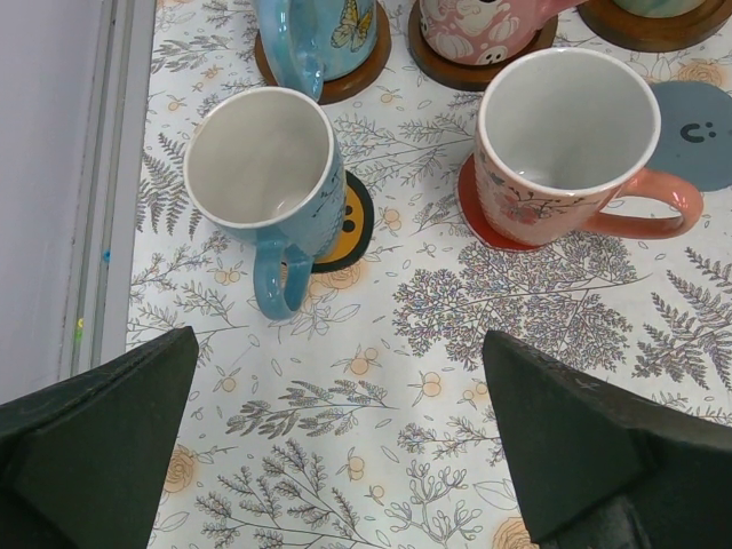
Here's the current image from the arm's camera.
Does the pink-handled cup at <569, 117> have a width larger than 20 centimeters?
No.

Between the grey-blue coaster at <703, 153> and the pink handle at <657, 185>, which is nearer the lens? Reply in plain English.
It looks like the pink handle is nearer.

